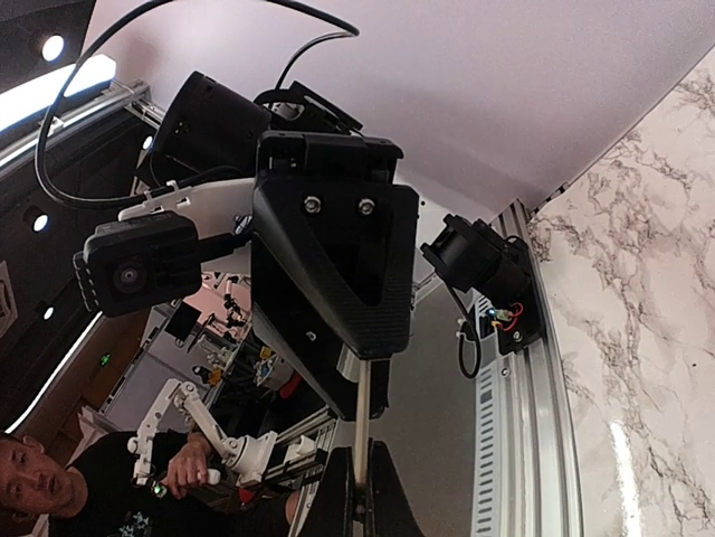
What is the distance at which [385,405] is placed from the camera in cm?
12.8

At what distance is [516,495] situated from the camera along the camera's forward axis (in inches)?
12.16

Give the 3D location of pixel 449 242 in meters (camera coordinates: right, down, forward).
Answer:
(0.121, -0.028, 0.451)

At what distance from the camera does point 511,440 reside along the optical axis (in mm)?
364

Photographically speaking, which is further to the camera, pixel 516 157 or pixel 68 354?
pixel 68 354

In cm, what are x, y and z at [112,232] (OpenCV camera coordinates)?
(-9.4, -1.3, 13.2)

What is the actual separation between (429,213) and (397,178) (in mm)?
88

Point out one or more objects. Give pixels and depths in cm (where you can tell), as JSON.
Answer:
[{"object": "person", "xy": [45, 481], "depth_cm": 57.9}, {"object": "wooden stick", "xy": [361, 425]}]

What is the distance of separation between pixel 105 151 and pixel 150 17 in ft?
10.729

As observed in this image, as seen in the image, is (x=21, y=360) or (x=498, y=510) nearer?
(x=498, y=510)

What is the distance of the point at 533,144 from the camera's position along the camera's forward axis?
562 millimetres

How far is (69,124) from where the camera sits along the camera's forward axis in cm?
47.8

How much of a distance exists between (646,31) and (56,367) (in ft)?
16.188

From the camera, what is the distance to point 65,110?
0.482 m

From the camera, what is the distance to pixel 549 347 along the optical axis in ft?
1.304

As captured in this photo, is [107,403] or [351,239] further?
[107,403]

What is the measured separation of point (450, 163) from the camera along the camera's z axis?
0.633m

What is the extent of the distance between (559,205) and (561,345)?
9.67 inches
